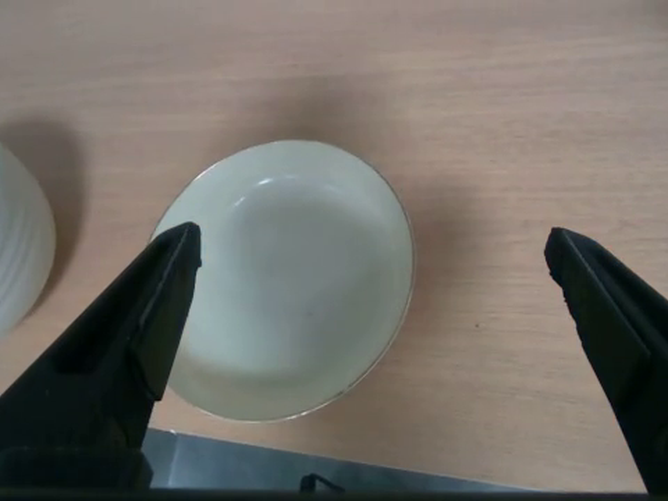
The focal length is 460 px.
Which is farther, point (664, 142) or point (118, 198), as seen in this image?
point (118, 198)

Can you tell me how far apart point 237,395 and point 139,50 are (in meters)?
0.259

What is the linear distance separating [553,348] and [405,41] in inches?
7.38

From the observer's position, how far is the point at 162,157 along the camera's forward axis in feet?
0.914

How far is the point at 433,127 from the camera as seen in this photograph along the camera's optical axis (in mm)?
236

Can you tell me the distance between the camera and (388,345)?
0.197 m

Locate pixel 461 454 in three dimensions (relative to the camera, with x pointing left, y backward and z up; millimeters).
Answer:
(-50, -178, -80)

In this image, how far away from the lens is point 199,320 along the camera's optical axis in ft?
0.755

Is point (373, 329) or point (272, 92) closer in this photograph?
point (373, 329)

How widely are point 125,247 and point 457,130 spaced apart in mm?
193

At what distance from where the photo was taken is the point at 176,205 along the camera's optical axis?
0.808 ft

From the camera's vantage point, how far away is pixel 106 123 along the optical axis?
30.4 cm

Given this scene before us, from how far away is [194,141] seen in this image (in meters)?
0.277

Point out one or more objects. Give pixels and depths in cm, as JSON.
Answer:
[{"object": "shallow cream dish", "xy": [291, 298], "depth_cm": 22.0}]

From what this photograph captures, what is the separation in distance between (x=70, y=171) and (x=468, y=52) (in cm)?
25.6

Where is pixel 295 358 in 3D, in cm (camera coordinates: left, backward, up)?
(1.7, -20.7, -4.9)

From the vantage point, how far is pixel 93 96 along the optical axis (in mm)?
319
